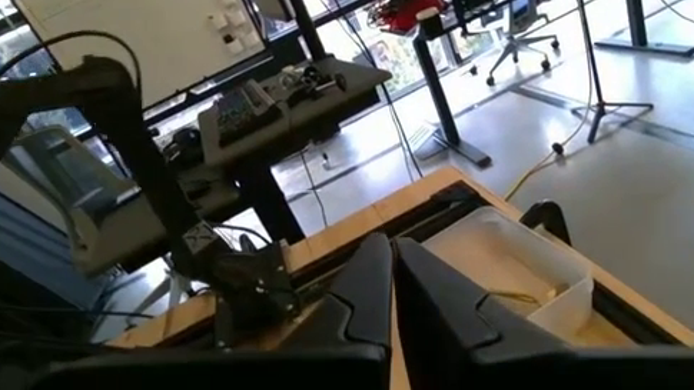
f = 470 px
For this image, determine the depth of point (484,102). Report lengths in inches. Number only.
123.0
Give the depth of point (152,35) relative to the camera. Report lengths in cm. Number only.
289.2
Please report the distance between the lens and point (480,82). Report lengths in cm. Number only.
338.5
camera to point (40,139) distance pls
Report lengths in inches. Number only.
79.1
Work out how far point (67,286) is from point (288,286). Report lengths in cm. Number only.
253.5
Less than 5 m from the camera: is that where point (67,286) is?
Yes.
